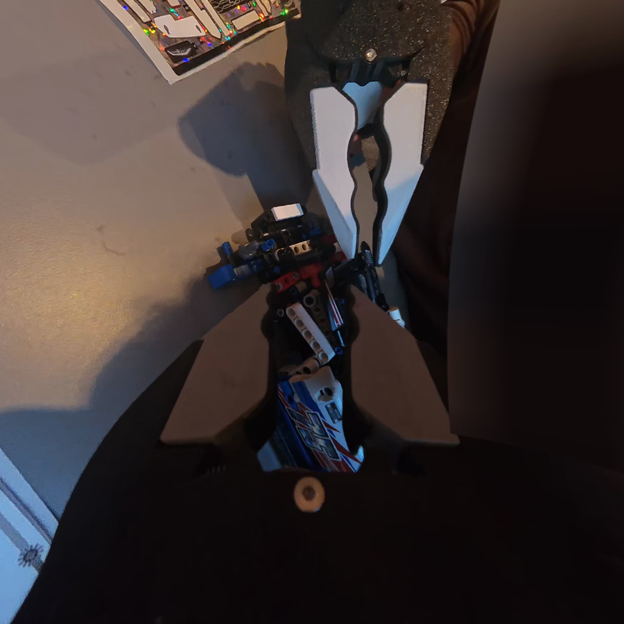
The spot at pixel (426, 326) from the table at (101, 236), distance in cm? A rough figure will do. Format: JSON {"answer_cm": 33}
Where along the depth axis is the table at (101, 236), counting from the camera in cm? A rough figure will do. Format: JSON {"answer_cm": 13}
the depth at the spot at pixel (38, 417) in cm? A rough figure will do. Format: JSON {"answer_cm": 10}
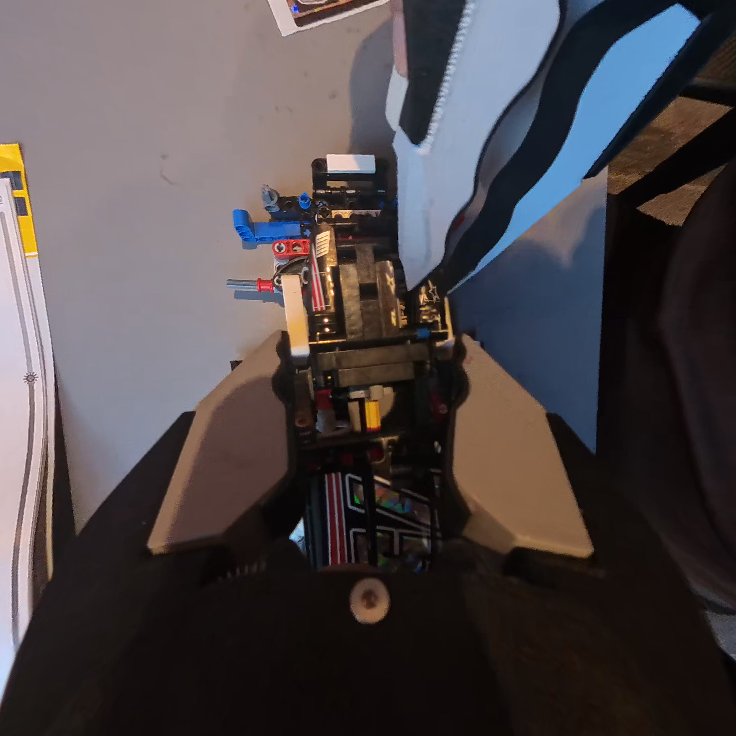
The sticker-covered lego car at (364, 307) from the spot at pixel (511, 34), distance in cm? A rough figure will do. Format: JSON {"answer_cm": 9}
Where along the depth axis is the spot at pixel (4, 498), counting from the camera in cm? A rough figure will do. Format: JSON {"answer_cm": 16}
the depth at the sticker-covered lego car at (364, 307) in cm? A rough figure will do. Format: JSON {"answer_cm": 15}
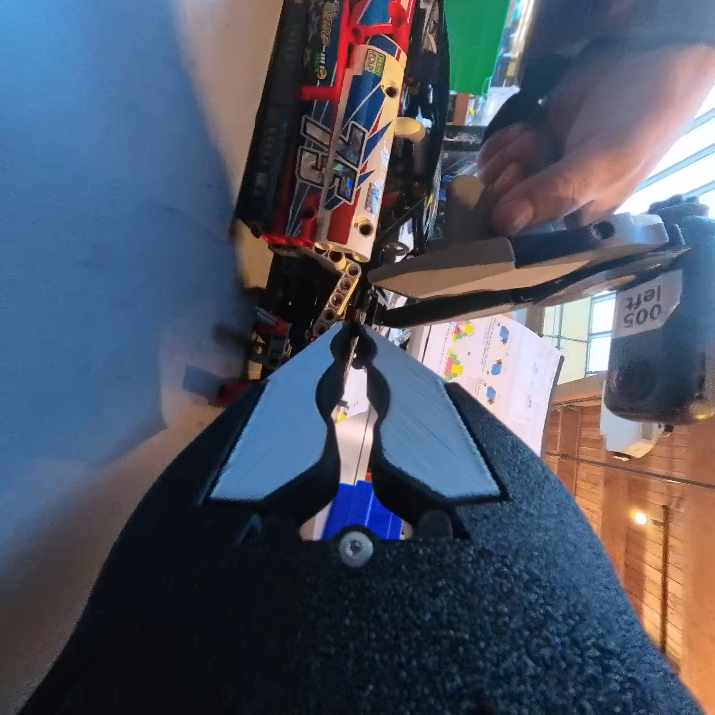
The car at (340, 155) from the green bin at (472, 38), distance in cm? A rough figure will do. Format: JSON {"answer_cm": 46}
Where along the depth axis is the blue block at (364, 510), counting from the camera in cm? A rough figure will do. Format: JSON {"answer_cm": 38}
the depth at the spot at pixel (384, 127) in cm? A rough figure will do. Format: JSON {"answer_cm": 13}
